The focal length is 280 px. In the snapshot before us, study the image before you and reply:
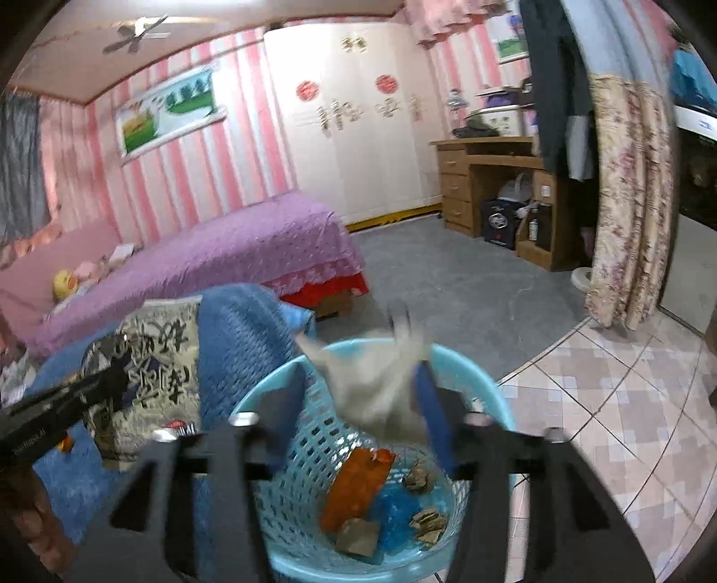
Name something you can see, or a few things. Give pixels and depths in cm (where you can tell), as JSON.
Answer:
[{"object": "basket", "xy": [485, 380], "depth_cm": 22.5}, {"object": "orange wrapper", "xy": [359, 485]}, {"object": "crumpled beige paper", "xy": [377, 386]}]

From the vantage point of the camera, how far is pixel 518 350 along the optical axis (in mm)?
857

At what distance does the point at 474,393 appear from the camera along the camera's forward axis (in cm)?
23.7

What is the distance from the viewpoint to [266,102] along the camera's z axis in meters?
2.244

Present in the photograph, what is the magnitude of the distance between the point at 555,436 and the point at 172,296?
120.3cm

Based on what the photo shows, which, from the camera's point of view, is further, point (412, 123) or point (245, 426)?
point (412, 123)

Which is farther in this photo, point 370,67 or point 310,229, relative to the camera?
point 370,67

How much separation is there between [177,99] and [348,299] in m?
2.862

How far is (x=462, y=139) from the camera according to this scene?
1543 millimetres

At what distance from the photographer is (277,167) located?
2.591 metres

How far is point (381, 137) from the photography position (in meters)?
2.224

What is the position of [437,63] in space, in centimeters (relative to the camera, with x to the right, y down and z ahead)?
(78.1, -230.4, 195.5)

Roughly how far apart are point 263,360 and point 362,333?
79.5cm

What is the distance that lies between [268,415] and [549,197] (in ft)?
5.071

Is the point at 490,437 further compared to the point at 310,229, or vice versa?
the point at 310,229

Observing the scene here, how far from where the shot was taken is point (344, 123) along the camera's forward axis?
208.1 cm

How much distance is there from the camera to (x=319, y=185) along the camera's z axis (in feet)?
7.382

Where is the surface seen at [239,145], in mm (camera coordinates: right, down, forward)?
(-1237, -1540, 2359)
